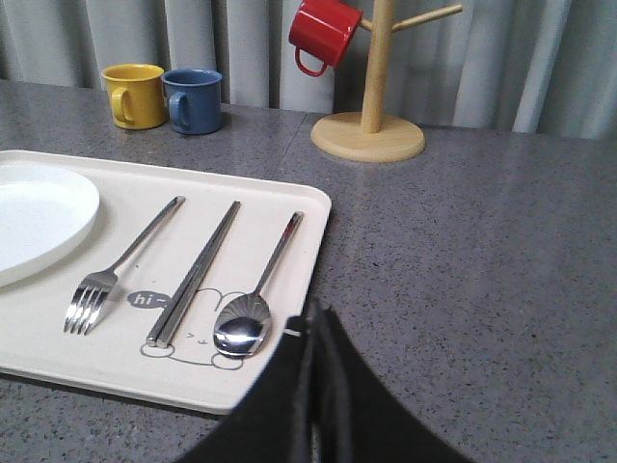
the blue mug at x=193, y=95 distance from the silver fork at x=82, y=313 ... 34.0 centimeters.
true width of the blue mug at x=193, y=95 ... 6.7 centimeters.
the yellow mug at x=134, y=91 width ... 6.5 centimeters.
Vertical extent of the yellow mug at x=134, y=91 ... 6.4 centimeters.
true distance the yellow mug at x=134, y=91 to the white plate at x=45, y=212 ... 22.3 centimeters.
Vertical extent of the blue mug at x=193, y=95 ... 6.5 centimeters.
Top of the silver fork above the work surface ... 1.8 centimeters.
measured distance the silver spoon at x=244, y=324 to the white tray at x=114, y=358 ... 8.3 centimeters.
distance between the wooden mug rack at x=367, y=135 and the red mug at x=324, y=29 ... 13.8 centimeters.
